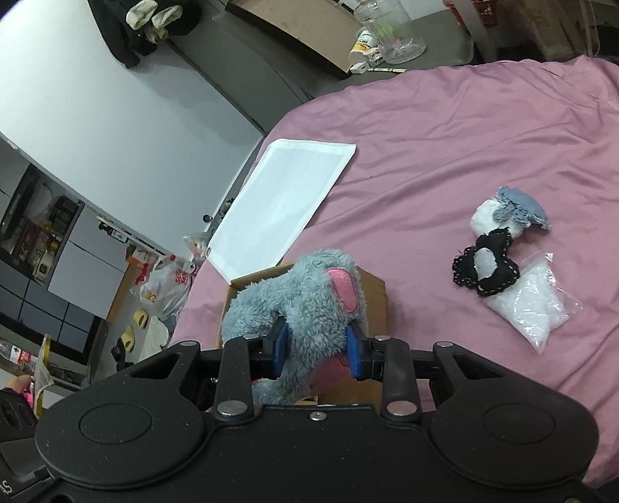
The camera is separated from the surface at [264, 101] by 143 centimeters.
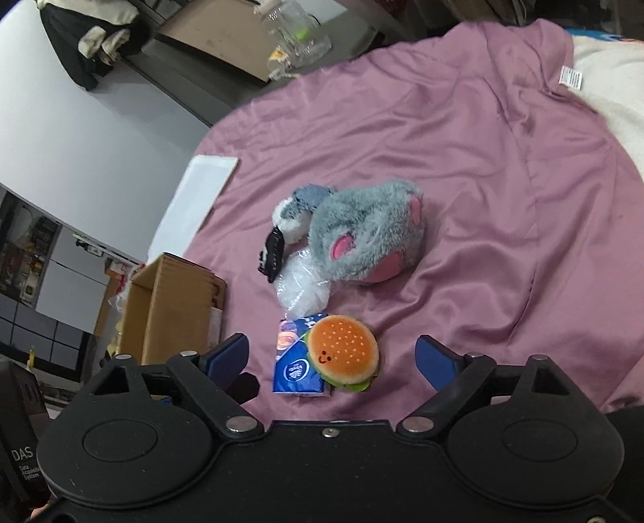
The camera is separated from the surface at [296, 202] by 31 centimeters.
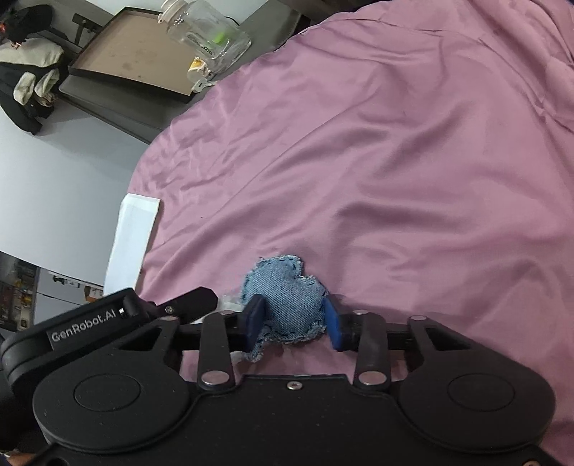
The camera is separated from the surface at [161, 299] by 29 centimeters.
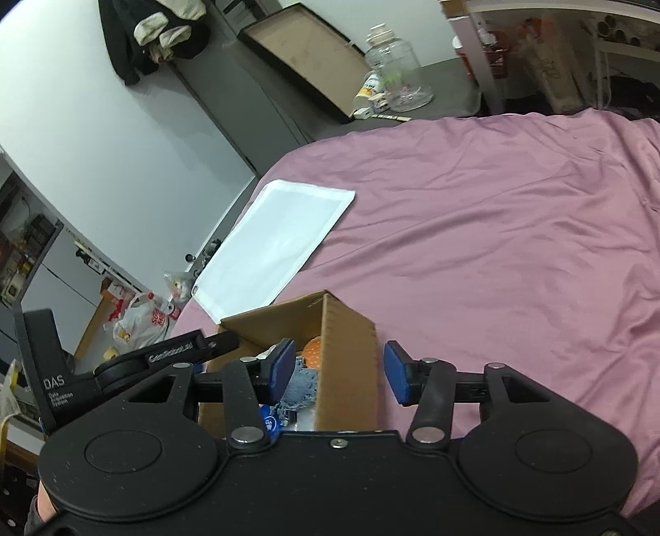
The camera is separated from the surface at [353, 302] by 37 centimeters.
